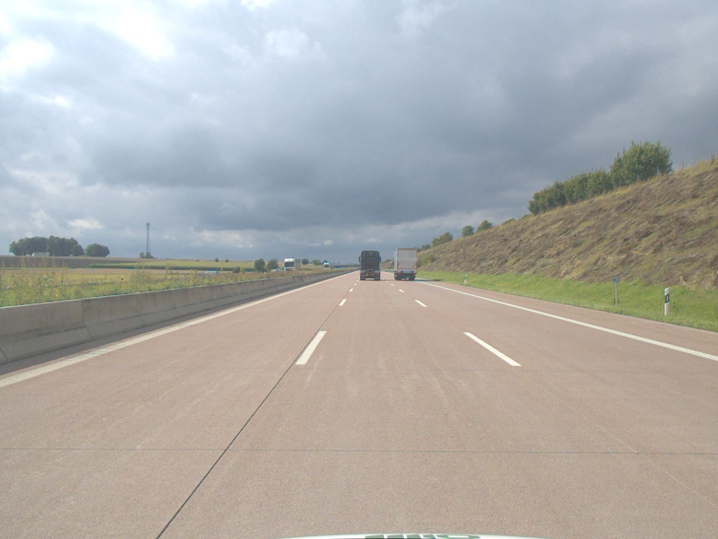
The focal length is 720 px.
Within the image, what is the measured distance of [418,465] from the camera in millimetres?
5733

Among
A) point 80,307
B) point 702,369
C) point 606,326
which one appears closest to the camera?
point 702,369

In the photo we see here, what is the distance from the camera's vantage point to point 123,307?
17352mm

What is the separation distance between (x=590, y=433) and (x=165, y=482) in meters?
3.83

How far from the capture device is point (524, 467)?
5.59 metres

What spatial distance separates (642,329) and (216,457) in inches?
603

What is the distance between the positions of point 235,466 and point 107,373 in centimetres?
553

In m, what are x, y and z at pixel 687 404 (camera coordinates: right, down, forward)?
(3.76, 1.48, 8.19)

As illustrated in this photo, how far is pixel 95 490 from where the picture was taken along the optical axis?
508 cm

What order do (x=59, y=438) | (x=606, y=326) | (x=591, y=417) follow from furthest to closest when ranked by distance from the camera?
(x=606, y=326)
(x=591, y=417)
(x=59, y=438)

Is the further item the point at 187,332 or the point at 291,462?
the point at 187,332

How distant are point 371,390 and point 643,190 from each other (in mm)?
60622

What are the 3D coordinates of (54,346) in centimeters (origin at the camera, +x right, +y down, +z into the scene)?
(-544, 132, 1319)

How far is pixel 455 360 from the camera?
475 inches

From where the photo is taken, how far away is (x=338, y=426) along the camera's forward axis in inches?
277

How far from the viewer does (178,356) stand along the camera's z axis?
1249 centimetres

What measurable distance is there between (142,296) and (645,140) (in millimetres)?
69810

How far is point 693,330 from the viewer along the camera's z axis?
60.0 feet

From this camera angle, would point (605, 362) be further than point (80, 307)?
No

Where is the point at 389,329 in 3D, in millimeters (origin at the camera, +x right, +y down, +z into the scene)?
(760, 1431, 18090)

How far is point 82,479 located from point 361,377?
5162mm

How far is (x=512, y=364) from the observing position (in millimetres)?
11727
